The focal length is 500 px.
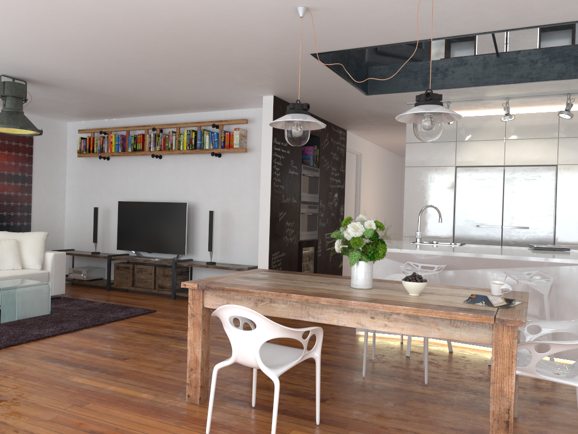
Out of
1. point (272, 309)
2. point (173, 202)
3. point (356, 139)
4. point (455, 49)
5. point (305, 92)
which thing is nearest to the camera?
point (272, 309)

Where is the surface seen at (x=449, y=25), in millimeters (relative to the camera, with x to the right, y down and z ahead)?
(1111, -1326, 3463)

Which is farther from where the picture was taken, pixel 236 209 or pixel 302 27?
pixel 236 209

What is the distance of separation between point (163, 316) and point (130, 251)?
2166 millimetres

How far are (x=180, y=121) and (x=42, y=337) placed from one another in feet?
11.7

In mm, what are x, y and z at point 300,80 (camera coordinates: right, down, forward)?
(116, -1369, 5027)

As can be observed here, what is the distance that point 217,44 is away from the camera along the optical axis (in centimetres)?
402

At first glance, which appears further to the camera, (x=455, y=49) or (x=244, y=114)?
(x=244, y=114)

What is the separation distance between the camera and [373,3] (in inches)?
124

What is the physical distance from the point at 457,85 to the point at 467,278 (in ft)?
6.53

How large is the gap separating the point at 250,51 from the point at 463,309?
2.78 m

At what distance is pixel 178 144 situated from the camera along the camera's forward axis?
267 inches

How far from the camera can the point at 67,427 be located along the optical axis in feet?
8.73

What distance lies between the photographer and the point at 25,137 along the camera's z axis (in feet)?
23.9

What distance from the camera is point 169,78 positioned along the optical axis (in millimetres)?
5112

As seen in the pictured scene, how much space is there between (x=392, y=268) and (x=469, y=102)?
2.23 metres

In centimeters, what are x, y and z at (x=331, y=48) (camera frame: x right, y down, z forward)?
(34, -135, 404)

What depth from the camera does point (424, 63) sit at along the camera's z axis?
17.2 feet

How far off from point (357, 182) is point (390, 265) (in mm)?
4071

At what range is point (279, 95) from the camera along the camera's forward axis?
568cm

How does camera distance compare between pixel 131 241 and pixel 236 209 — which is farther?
pixel 131 241

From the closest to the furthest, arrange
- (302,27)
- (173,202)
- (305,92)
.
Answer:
(302,27), (305,92), (173,202)

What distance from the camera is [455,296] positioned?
282 centimetres
